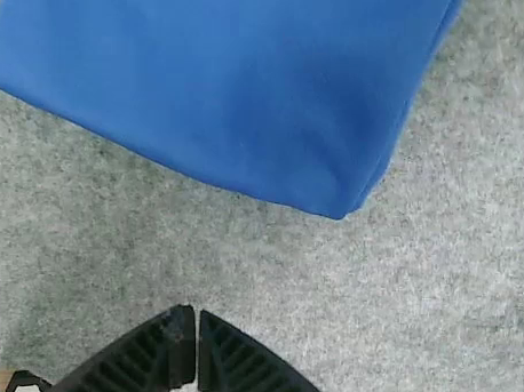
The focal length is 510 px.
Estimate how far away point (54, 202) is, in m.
0.231
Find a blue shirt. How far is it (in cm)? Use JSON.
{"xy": [221, 72], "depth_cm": 17.8}
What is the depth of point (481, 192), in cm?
25.4
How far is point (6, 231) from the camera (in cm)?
23.2
